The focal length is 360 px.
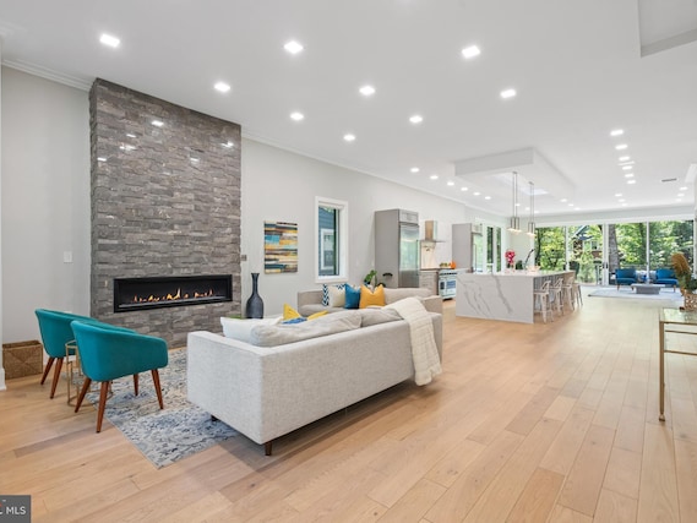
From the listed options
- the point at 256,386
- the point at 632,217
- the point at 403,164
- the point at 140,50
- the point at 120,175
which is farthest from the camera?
the point at 632,217

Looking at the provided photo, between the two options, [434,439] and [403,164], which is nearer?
[434,439]

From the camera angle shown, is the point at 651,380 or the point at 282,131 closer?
the point at 651,380

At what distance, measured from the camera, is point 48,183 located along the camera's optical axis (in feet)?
13.3

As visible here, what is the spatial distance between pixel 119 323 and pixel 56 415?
1.67 m

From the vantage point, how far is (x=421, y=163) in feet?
26.3

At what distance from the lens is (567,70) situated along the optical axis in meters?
4.06

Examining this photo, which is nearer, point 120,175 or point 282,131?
point 120,175

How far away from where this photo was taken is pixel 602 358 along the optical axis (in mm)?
4502

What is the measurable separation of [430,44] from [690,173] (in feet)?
29.4

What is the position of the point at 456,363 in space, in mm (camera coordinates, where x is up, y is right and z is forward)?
(-1197, 1261, 4255)

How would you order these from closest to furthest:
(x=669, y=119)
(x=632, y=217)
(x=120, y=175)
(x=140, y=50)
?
(x=140, y=50) → (x=120, y=175) → (x=669, y=119) → (x=632, y=217)

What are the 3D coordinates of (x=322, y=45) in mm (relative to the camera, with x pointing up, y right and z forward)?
(2143, -261, 3561)

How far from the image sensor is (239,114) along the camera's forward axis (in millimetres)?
5305

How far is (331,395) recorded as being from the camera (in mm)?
2532

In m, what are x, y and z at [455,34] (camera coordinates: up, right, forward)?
(2.13, 1.00, 3.41)

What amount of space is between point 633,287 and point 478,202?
5.93 m

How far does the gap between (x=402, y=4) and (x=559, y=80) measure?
7.90 ft

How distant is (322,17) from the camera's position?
313cm

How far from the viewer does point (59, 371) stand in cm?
322

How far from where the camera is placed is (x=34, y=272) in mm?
3971

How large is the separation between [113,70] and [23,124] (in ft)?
3.79

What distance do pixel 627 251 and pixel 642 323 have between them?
1035 cm
